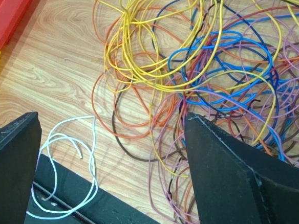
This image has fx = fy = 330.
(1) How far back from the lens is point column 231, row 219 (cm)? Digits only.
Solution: 9.5
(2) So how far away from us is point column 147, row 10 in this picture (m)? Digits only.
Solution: 0.378
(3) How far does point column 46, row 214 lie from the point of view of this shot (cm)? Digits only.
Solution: 36.3
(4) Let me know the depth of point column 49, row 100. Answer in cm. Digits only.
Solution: 40.4
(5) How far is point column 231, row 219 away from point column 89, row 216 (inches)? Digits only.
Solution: 10.9
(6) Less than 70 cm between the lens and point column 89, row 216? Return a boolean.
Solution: true
